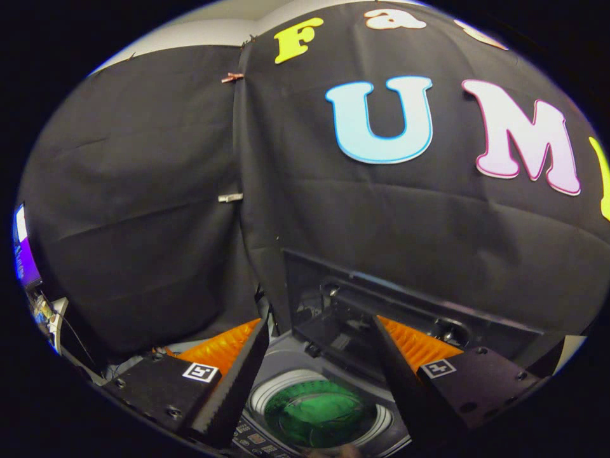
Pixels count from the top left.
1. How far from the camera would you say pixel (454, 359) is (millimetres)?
58 millimetres.
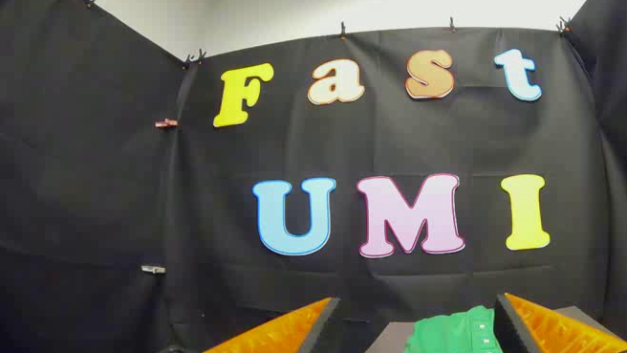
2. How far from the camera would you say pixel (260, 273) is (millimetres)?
1125 millimetres.
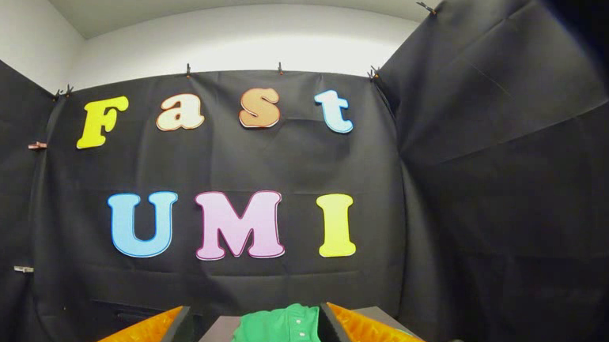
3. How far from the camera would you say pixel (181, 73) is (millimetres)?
1261 millimetres.
